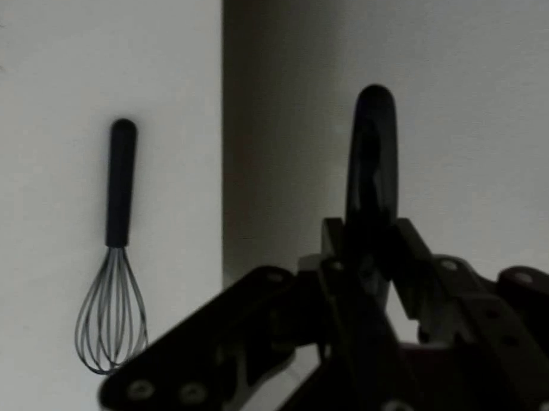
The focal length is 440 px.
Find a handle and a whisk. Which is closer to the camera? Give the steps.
Handle: at (125, 128), depth ≈ 41.2 cm
Whisk: at (111, 323), depth ≈ 47.2 cm
Depths: 41.2 < 47.2
Closer: handle
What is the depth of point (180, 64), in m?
0.439
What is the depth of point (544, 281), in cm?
12.0
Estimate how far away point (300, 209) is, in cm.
71.6
